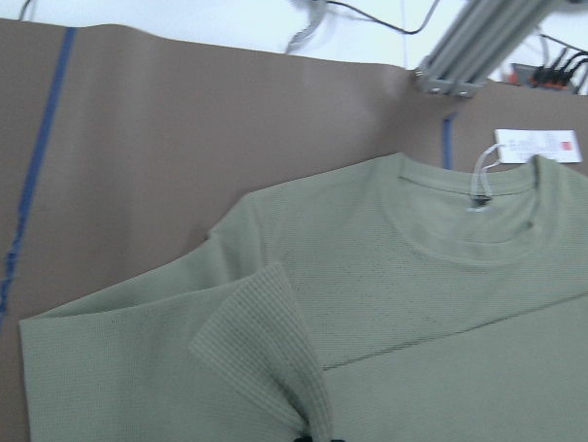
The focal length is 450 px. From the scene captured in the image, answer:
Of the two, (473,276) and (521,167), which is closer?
(473,276)

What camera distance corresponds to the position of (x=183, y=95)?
0.447 meters

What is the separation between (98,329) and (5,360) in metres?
0.070

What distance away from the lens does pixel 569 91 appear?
62.5 cm

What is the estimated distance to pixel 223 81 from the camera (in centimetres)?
46.1

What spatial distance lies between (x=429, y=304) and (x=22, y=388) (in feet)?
1.136

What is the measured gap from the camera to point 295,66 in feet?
1.583

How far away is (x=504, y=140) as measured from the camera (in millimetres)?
501

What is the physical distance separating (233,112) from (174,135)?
0.064 metres

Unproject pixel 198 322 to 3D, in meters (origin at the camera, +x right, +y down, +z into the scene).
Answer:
(-0.080, 0.085, 0.377)

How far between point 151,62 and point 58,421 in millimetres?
333

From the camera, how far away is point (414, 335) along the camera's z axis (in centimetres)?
40.9

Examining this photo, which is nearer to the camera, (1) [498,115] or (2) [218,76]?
(2) [218,76]

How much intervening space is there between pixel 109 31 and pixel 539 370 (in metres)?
0.530

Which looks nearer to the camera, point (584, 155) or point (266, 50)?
point (584, 155)

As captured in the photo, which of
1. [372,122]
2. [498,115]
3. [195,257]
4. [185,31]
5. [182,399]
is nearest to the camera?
[182,399]

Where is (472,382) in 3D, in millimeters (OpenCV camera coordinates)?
(158, 143, 402)

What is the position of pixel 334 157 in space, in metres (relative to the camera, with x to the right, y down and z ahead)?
(0.040, -0.063, 0.455)

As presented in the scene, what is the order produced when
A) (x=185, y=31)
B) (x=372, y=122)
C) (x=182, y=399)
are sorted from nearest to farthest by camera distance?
1. (x=182, y=399)
2. (x=372, y=122)
3. (x=185, y=31)

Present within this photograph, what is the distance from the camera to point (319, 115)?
468mm

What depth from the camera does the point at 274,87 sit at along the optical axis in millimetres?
469

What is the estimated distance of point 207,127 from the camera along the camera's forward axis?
440 millimetres

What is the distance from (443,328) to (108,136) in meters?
0.358
